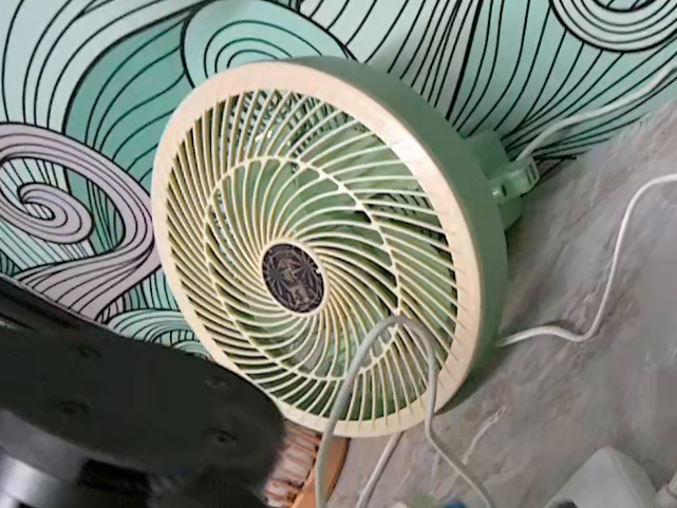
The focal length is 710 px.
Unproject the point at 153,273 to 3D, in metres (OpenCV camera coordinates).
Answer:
(-0.173, 0.022, 0.849)

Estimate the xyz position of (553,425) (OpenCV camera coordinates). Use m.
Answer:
(0.129, 0.097, 0.415)

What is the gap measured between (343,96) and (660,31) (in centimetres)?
22.4

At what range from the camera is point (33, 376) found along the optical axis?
17.6cm

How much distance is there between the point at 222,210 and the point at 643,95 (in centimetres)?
30.1

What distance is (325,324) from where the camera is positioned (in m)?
0.492

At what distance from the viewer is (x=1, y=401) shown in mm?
168

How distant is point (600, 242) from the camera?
0.478m

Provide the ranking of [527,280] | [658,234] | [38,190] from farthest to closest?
[38,190], [527,280], [658,234]

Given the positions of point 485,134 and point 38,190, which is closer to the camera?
point 485,134

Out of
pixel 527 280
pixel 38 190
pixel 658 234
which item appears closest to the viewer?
pixel 658 234

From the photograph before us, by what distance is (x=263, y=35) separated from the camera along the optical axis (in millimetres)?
587

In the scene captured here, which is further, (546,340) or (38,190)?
(38,190)

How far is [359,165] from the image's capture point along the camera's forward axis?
1.470 feet

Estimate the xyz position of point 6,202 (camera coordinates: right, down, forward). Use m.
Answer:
(-0.289, -0.040, 0.829)

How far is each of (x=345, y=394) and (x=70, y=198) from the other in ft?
1.317

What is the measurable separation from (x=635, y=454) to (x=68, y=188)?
1.972 ft

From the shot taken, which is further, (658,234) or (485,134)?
(485,134)

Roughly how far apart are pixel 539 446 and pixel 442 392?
0.245ft

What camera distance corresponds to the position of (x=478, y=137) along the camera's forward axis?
55.1cm

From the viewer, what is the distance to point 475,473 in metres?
0.455

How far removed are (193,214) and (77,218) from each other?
13.33 inches

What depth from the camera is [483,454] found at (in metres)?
0.461
